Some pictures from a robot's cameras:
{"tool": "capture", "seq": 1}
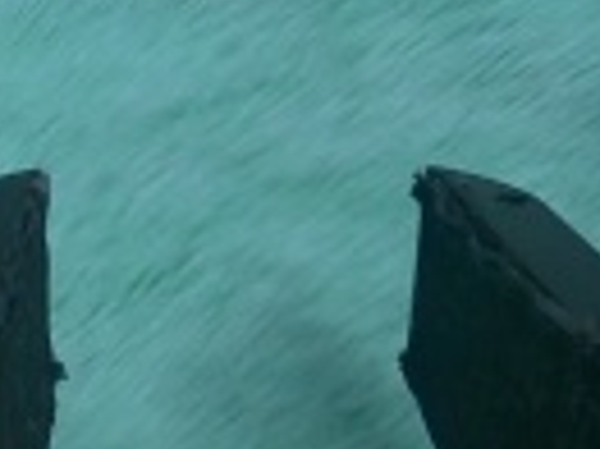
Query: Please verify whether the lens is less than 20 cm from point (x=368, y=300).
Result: Yes.
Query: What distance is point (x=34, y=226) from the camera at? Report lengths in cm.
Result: 9.3 cm.
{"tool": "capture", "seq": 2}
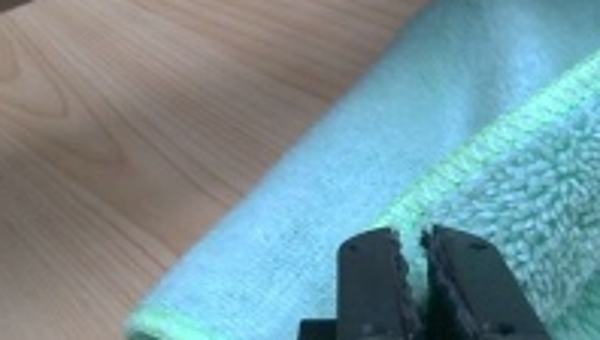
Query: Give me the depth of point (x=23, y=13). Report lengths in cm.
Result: 29.6 cm.
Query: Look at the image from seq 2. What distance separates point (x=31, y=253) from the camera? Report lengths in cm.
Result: 18.8 cm.
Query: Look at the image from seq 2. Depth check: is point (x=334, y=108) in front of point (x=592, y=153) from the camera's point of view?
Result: No.
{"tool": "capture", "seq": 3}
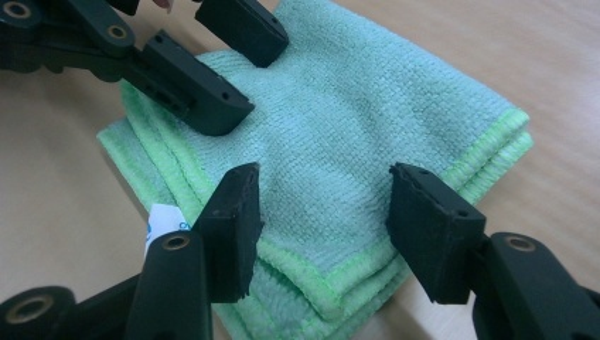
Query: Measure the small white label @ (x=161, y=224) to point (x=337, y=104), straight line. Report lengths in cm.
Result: 7.6 cm.
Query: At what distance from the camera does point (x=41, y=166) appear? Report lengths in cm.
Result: 13.5 cm.
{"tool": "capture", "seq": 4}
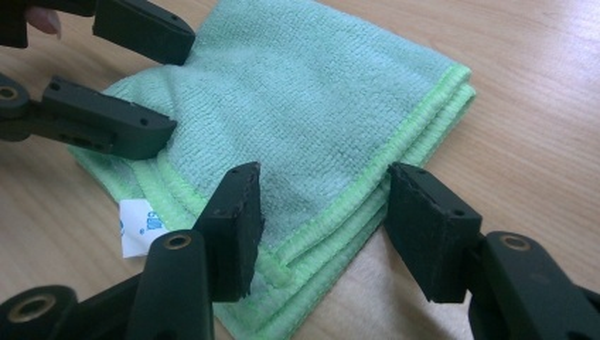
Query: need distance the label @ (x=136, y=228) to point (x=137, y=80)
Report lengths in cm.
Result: 7.4 cm.
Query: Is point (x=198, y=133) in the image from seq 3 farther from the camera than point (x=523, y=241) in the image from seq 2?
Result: Yes.
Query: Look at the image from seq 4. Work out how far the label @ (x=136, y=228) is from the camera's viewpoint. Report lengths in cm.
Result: 9.7 cm.
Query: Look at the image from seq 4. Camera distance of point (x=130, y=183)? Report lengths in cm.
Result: 11.9 cm.
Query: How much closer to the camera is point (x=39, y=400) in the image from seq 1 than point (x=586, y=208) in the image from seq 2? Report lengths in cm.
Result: 2.1 cm.
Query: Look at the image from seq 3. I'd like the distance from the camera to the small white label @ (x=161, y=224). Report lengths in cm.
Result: 9.6 cm.
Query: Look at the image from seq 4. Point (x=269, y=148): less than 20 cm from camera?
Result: Yes.
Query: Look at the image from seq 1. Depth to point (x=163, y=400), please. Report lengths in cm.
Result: 13.6 cm.
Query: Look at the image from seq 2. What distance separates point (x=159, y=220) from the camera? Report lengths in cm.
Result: 18.5 cm.
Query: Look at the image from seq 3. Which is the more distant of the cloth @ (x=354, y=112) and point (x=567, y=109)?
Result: Point (x=567, y=109).
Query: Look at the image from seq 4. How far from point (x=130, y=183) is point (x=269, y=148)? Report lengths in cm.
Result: 6.1 cm.
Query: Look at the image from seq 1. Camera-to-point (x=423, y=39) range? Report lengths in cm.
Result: 17.0 cm.
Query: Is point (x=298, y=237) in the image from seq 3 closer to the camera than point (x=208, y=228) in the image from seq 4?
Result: No.
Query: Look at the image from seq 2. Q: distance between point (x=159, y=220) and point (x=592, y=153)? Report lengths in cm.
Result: 11.6 cm.
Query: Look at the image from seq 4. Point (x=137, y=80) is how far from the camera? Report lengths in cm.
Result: 13.7 cm.
